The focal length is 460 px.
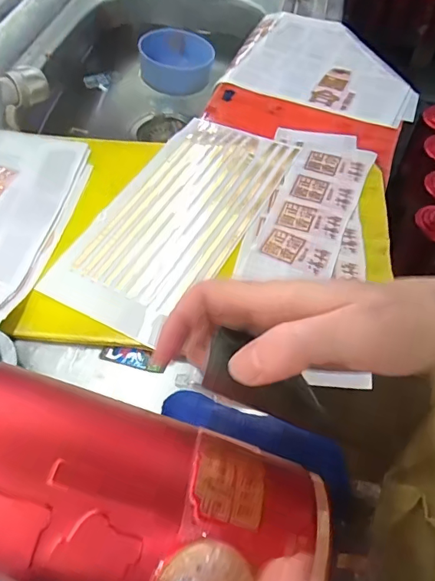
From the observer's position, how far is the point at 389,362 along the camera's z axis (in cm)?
18.8

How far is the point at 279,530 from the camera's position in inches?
7.06

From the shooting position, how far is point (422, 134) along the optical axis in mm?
933

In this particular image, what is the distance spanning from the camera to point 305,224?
415 mm

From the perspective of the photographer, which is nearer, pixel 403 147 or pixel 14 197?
pixel 14 197

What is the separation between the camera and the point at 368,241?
40.3 cm

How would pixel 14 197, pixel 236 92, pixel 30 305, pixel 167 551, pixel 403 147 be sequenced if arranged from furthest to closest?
pixel 403 147 > pixel 236 92 > pixel 14 197 > pixel 30 305 > pixel 167 551

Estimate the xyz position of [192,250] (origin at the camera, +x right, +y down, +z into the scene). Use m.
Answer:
(-0.023, -0.038, 0.430)

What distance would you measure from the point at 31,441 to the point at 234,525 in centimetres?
9.1

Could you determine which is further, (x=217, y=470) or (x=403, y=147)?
(x=403, y=147)

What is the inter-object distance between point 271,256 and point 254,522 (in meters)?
0.25

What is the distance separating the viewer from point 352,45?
0.62 meters

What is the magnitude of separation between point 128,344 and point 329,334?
0.680 ft

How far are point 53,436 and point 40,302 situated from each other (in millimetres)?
198

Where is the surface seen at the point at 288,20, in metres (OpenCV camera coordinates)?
(0.103, -0.390, 0.665)

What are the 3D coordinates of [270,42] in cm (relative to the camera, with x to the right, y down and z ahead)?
(7.1, -33.3, 61.9)

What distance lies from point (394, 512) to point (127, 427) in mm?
230

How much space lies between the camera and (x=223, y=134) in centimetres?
49.5

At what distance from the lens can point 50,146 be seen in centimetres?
48.8

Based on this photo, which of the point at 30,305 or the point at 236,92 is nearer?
the point at 30,305

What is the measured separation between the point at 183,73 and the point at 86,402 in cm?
57.5

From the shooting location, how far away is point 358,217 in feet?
1.38

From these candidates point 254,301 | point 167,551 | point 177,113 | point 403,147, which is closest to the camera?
point 167,551
